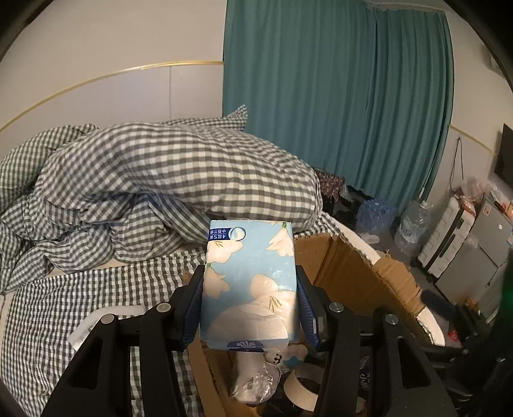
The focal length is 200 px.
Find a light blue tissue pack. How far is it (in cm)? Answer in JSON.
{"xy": [250, 311], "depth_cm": 9.2}
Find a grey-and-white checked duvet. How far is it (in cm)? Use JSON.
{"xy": [86, 194], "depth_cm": 31.6}
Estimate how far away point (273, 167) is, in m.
0.347
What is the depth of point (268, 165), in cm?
34.1
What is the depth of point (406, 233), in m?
1.286
